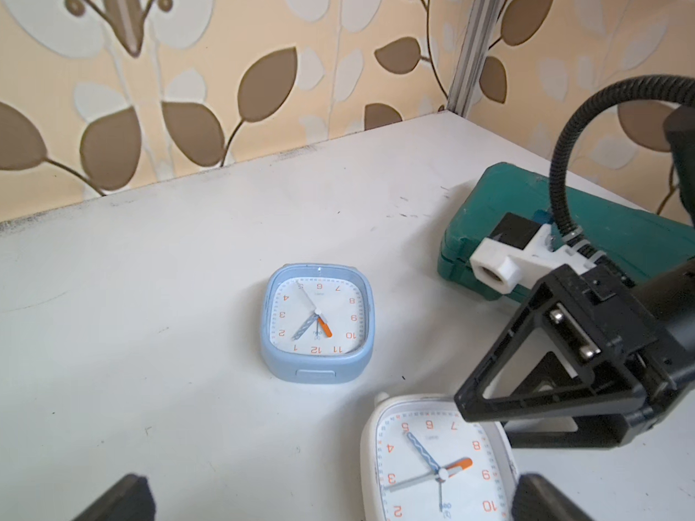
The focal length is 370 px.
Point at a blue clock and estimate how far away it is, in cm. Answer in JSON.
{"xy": [318, 311], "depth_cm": 29.5}
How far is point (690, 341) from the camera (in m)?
0.166
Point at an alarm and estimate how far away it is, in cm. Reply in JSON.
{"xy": [439, 474], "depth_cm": 21.9}
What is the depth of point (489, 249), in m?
0.235
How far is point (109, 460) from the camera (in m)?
0.244
